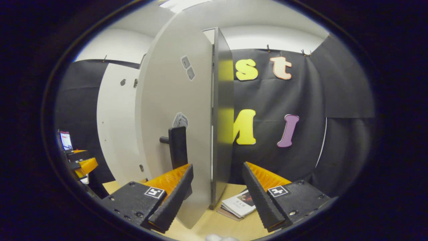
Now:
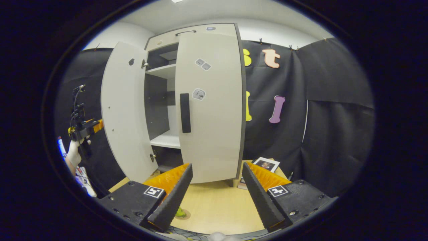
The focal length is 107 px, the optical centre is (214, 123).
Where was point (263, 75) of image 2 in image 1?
[273, 89]
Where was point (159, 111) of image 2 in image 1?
hidden
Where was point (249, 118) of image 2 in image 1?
[253, 141]
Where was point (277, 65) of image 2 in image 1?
[289, 75]
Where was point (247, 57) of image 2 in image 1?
[253, 68]
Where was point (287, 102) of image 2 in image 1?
[302, 122]
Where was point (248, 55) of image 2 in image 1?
[253, 66]
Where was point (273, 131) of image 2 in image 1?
[281, 156]
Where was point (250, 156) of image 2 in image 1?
hidden
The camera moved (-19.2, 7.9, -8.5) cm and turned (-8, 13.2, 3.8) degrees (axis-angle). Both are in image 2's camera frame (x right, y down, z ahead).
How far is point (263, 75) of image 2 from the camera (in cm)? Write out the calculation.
Same point in image 1: (273, 89)
Lens distortion: too large to triangulate
Depth ~ 83.4 cm
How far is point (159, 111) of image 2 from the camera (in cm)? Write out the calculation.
Same point in image 1: hidden, so can't triangulate
Depth ~ 62.9 cm
